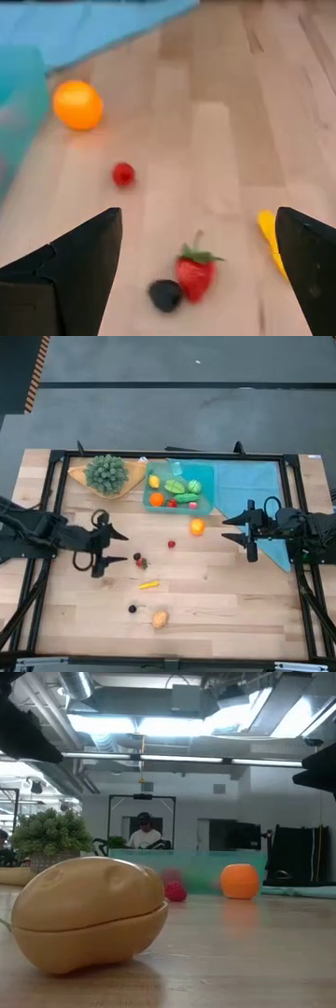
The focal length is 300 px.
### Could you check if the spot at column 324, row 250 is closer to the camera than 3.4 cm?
no

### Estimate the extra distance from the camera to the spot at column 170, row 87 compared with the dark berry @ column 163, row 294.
by 18.3 cm

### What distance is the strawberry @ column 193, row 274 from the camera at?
Estimated at 23.0 cm.

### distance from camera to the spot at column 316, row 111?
I'd estimate 38.0 cm.

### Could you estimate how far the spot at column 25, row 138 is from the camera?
The depth is 33.8 cm.

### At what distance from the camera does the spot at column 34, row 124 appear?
Its depth is about 35.8 cm.

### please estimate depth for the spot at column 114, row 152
The camera is 34.2 cm from the spot at column 114, row 152.

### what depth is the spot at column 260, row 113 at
Its depth is about 37.9 cm.

